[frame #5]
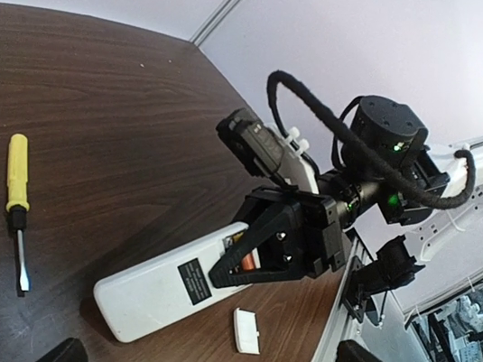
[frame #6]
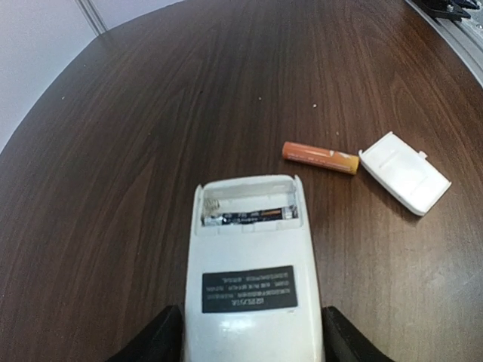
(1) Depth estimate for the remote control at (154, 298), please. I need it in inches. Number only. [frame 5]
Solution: 8.2
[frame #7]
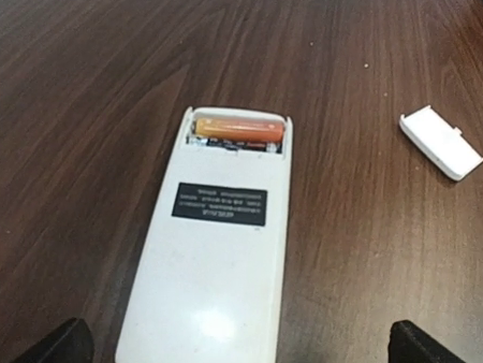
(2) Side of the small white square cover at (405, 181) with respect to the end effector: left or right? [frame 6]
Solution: right
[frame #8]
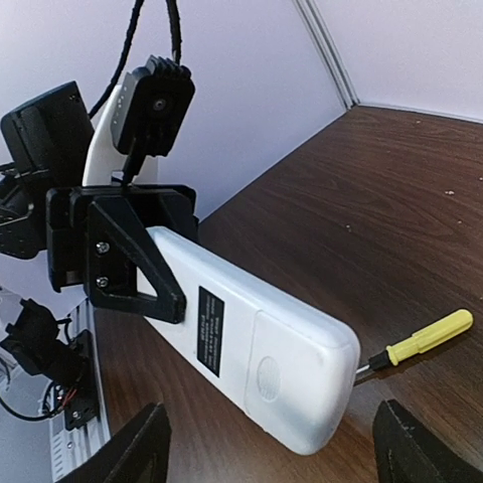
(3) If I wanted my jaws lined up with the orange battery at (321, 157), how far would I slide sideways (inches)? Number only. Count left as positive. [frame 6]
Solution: -1.5
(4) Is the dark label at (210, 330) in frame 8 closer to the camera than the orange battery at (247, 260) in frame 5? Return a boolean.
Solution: true
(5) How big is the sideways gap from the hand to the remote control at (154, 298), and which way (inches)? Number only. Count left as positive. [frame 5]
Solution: +1.6
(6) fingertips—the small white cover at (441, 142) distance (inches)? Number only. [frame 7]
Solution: 6.3
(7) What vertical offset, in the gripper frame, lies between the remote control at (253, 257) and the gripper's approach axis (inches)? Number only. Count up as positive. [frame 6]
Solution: +1.0
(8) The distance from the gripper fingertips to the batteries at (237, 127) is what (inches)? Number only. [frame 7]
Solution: 4.2
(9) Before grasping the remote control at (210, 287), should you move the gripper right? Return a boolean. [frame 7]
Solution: false
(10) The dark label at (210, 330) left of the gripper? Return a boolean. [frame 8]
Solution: true
